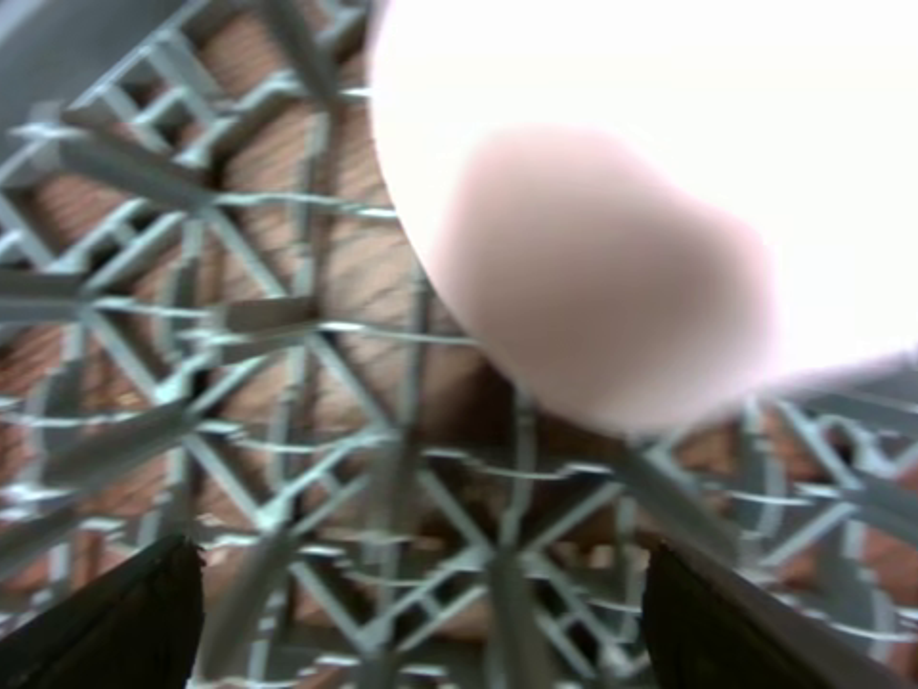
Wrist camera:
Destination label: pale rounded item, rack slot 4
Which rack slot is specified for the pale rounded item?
Slot 4

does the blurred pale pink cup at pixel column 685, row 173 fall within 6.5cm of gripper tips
no

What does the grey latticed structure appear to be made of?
It appears to be made of moulded plastic.

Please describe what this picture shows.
The picture shows a blurred, pale pink and white rounded object above a grey openwork rack with upright prongs, with a brownish surface beneath and dark gripper tips at the lower edge.

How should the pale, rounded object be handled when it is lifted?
Grip it gently and lift slowly.

